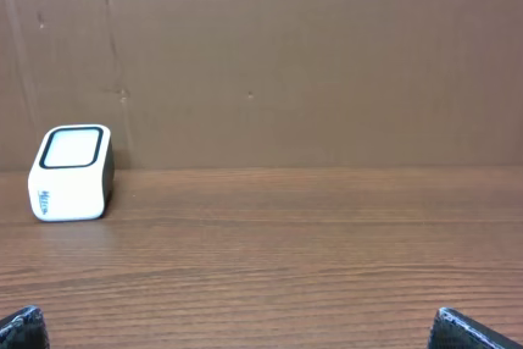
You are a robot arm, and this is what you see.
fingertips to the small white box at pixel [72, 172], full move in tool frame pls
0.203 m left, then 0.117 m down, then 0.373 m forward
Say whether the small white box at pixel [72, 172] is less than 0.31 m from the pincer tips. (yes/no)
no
